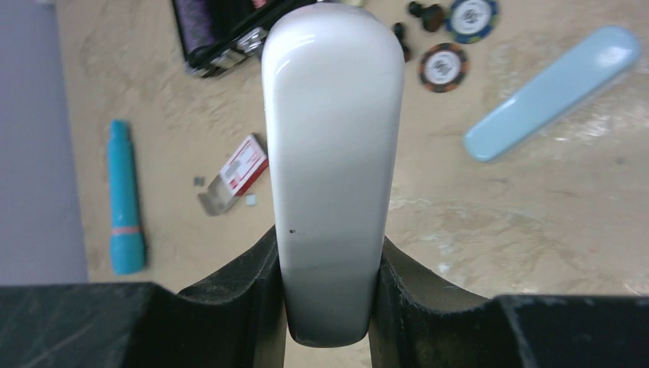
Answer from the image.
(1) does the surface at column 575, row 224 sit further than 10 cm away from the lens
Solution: Yes
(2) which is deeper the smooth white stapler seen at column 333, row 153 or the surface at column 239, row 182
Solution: The surface at column 239, row 182
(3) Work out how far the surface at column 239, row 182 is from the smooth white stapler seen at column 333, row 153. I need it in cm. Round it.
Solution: 33 cm
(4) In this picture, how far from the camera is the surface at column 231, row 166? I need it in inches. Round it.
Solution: 15 in
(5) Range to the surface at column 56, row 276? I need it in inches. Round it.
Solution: 25 in
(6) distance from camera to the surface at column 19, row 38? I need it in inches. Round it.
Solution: 25 in
